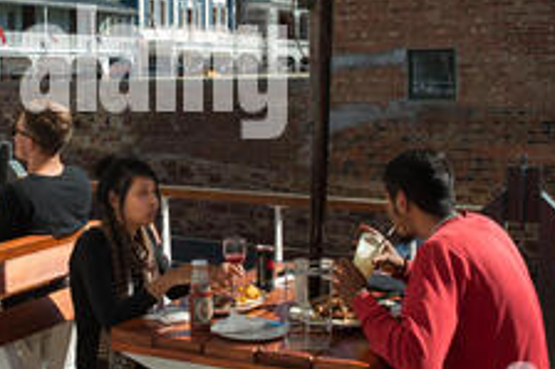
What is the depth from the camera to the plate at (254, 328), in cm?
268.6
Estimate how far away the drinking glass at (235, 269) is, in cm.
311.3
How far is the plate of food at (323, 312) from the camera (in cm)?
281.2
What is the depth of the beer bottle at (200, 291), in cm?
276.1
